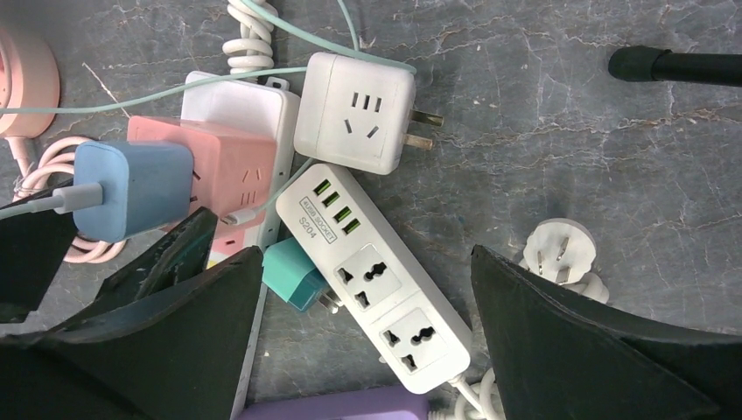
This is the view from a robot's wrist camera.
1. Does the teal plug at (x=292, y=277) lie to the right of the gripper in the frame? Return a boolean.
false
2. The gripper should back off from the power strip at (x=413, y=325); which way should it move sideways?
left
